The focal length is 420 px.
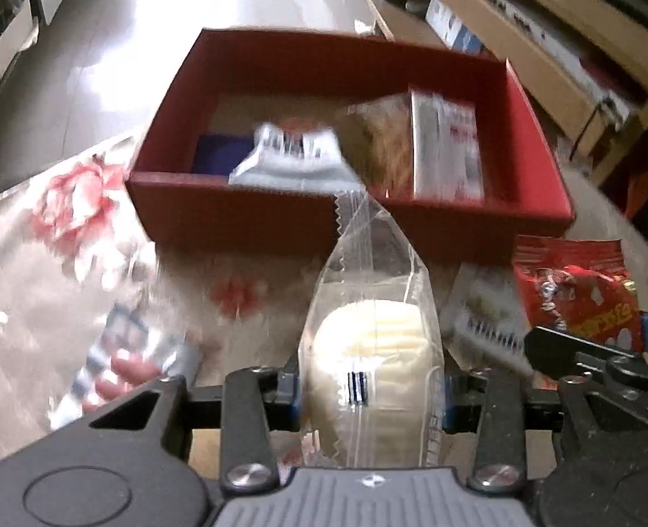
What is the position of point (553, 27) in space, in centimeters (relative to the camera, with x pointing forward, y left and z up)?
(45.7, -31.3, 33.3)

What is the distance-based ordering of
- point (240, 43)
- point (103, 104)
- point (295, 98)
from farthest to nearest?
point (103, 104), point (295, 98), point (240, 43)

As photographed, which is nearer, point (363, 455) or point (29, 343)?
point (363, 455)

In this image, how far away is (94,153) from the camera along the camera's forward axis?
31.4 cm

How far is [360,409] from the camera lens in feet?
0.350

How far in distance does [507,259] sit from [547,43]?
0.376 metres

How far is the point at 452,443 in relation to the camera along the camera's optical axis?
226 mm

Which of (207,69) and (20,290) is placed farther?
(207,69)

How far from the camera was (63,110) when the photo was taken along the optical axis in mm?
739

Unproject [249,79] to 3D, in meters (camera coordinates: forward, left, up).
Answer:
(0.350, 0.070, 0.164)

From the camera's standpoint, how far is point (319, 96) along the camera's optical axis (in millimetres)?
365

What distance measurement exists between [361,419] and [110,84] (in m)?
0.955

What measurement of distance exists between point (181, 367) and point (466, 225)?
0.626ft

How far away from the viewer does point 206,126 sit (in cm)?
33.6

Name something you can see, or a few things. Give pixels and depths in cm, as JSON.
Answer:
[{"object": "silver-white noodle packet", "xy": [293, 159], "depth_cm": 23.8}, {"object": "floral tablecloth", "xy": [29, 266], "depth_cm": 25.6}, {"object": "white printed packet", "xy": [487, 318], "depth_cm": 25.6}, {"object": "white label strip", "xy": [443, 148], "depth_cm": 29.4}]

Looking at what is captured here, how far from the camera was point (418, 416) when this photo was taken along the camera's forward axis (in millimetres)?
106

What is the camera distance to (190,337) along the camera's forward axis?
0.249 meters

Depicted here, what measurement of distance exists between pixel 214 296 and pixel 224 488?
211 mm
